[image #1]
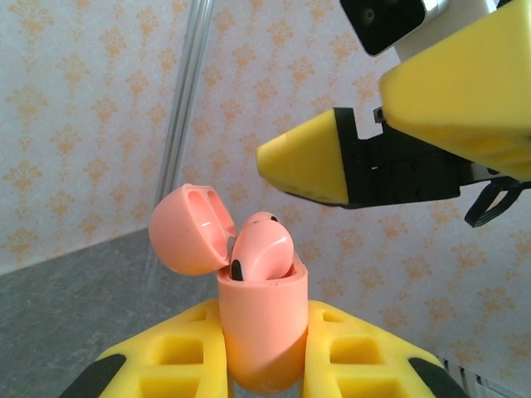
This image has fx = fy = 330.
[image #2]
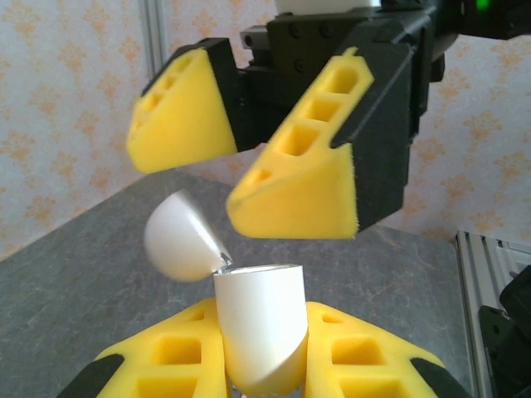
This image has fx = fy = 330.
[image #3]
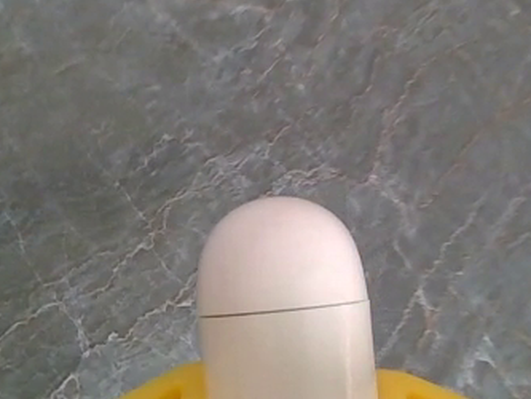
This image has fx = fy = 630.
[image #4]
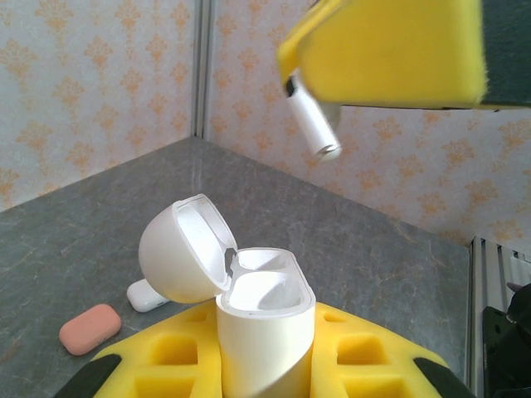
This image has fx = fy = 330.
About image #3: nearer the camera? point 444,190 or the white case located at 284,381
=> white case located at 284,381
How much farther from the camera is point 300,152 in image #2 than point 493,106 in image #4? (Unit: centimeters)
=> 3.2
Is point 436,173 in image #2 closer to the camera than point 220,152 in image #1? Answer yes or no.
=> yes
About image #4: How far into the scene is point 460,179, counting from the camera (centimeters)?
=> 64.6
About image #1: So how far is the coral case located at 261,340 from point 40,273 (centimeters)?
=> 63.9
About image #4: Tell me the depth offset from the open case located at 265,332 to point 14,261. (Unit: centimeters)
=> 39.0
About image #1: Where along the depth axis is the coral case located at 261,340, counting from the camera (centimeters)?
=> 6.7
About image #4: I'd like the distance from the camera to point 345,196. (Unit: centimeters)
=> 73.1
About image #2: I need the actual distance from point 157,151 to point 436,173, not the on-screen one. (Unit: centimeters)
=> 63.0
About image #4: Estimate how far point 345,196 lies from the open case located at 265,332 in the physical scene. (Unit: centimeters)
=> 69.7
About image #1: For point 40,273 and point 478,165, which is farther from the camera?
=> point 40,273
